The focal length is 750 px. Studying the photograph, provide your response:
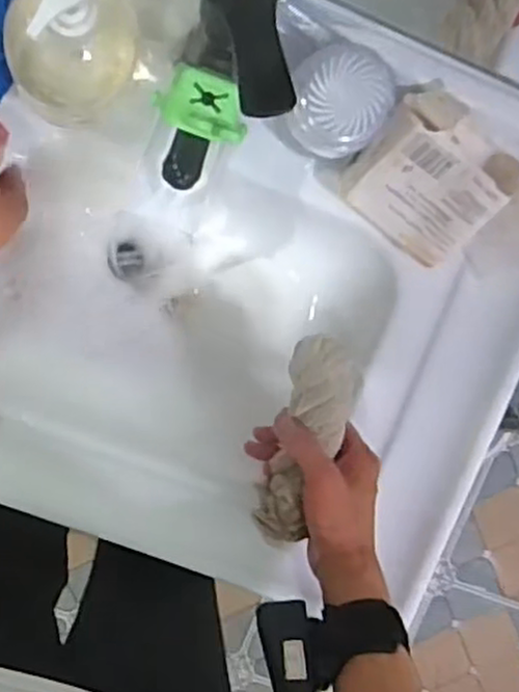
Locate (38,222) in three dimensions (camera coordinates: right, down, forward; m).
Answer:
(-0.183, -0.101, 0.603)

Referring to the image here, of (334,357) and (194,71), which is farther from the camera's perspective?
(334,357)

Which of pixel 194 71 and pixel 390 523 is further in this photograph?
pixel 390 523

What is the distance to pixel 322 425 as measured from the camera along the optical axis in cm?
55.0

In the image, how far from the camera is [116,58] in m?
0.508

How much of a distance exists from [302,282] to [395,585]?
0.827ft

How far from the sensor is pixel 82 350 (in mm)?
636

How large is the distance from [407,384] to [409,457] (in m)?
0.056

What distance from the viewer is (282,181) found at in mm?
576

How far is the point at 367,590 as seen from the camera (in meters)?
0.495

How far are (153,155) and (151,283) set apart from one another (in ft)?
0.497

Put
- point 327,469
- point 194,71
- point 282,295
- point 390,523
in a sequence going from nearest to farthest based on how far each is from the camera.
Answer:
1. point 194,71
2. point 327,469
3. point 390,523
4. point 282,295

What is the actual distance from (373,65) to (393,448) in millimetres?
275

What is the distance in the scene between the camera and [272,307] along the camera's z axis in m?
0.657

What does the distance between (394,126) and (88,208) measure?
0.245 m

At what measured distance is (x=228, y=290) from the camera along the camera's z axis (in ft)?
2.190

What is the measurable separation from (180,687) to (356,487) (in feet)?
0.913

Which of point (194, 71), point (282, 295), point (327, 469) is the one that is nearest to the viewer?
point (194, 71)

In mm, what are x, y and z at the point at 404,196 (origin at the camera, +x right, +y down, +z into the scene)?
(96, -102, 556)

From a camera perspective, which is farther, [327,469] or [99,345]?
[99,345]

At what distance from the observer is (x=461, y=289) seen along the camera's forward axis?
0.608 meters

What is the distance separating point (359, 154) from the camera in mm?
560

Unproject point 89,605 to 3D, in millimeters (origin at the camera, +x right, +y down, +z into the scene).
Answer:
(-180, 275, 756)
